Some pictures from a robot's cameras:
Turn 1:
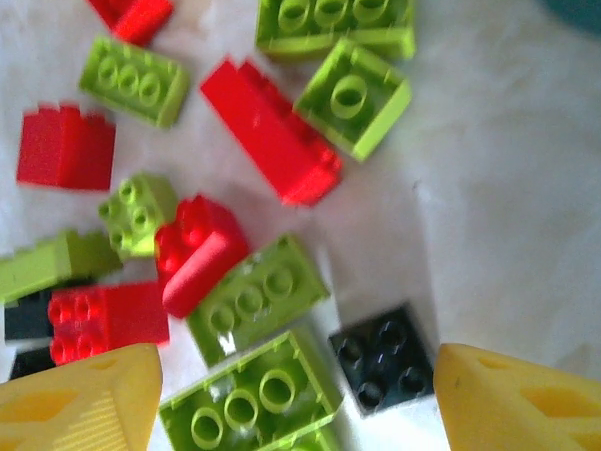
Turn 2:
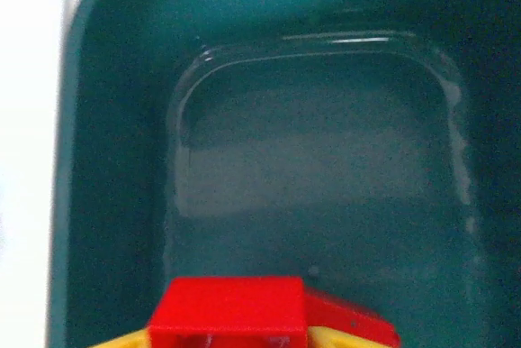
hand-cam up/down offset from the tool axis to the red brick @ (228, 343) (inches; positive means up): 0.5
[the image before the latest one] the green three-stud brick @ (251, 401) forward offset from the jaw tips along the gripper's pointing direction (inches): 1.1
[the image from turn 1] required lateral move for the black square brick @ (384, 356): right
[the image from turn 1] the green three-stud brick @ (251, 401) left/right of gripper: left
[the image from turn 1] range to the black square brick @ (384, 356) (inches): 5.5
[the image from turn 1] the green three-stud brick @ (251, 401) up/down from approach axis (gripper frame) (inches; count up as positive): -1.9
